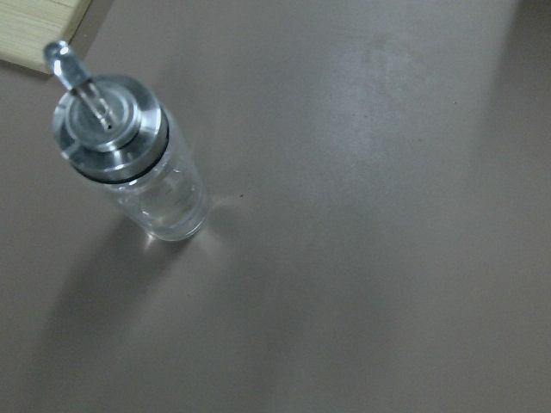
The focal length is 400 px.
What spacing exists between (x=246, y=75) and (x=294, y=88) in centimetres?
4.7

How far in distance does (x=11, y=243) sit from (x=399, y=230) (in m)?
0.34

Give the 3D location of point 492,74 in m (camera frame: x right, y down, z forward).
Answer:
(0.215, -0.131, 0.397)

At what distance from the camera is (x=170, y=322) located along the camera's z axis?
0.34 m

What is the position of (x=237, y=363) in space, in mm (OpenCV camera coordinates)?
(-33, 133, 334)

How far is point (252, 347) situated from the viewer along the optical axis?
0.34m

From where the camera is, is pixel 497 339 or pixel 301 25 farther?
pixel 301 25

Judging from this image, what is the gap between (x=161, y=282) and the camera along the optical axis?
0.34 metres

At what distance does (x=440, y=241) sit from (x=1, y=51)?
43.4 centimetres

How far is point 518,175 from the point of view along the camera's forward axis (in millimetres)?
378

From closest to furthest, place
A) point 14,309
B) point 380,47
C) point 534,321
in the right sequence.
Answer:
point 14,309, point 534,321, point 380,47

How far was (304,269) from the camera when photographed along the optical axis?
351 mm

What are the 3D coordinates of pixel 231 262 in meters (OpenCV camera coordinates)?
(-0.040, 0.051, 0.349)

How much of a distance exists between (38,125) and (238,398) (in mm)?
300

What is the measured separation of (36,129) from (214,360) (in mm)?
261

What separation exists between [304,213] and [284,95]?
0.12 meters

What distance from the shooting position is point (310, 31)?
394mm

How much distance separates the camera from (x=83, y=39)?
380 mm

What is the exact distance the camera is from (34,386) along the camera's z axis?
1.055 feet

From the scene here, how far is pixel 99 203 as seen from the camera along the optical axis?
352 mm

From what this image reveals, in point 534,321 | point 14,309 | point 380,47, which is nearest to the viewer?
point 14,309

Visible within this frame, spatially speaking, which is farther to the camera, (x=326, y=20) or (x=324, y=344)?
(x=326, y=20)

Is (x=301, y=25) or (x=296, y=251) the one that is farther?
(x=301, y=25)
